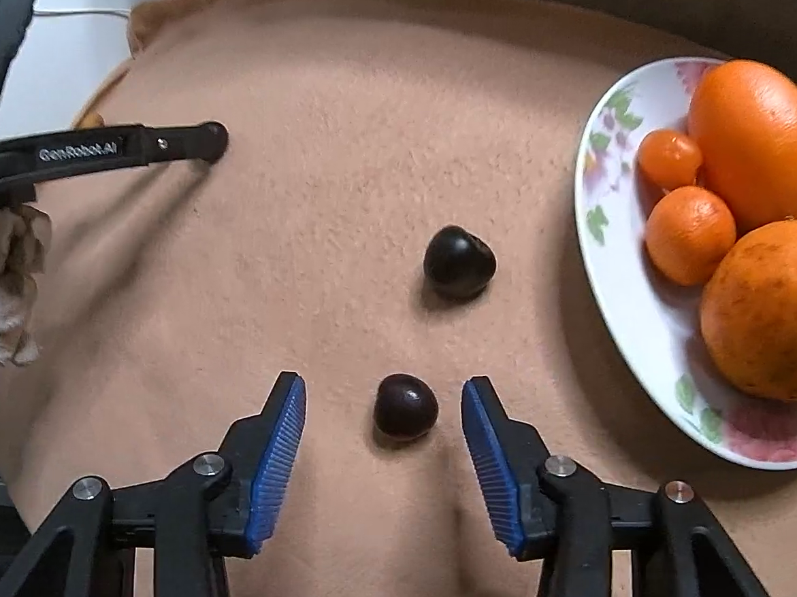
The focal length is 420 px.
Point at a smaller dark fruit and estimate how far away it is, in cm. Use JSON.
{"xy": [404, 413], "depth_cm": 13.6}
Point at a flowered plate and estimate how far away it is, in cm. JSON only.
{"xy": [650, 317], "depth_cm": 12.1}
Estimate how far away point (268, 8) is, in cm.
28.0
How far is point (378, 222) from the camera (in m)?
0.184
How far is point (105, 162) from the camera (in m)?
0.135
